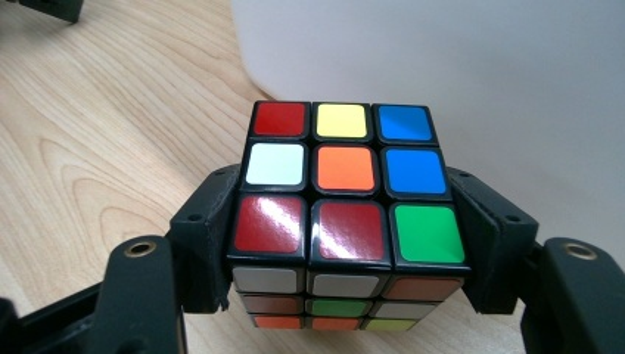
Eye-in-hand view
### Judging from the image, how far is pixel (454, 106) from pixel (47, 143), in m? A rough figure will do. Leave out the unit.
0.23

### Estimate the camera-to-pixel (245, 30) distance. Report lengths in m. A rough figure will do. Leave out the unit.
0.18

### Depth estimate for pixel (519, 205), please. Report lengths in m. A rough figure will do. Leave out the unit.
0.13

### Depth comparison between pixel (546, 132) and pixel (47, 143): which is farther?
pixel (47, 143)

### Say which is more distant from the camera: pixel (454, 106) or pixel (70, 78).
pixel (70, 78)

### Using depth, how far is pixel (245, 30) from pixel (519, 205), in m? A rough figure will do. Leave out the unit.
0.16

